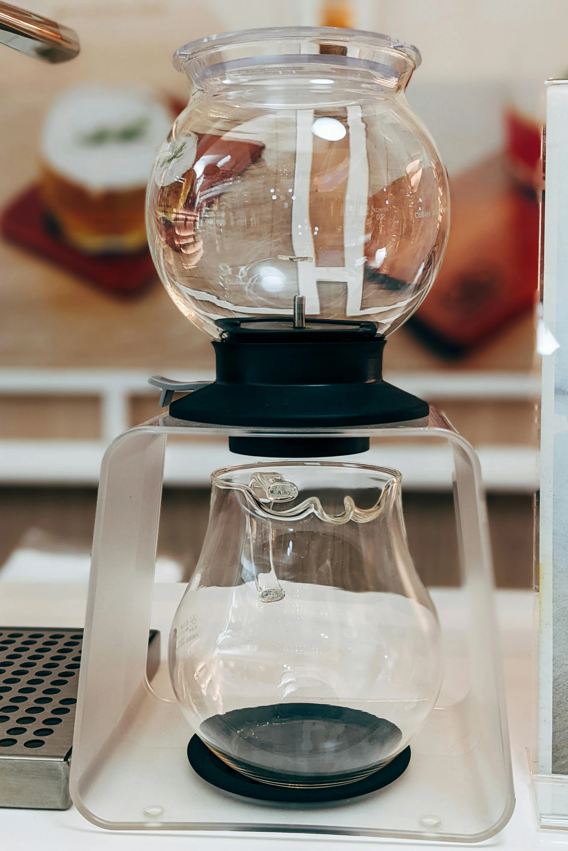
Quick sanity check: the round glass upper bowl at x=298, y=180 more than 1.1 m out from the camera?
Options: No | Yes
No
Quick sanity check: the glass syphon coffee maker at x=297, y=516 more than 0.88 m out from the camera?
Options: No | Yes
No
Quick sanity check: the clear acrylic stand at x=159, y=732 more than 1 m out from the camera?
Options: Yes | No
No
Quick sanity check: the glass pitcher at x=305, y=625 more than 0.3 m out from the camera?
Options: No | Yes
Yes
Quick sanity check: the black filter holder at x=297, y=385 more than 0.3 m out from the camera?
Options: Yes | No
Yes
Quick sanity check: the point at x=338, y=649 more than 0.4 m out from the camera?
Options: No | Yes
Yes
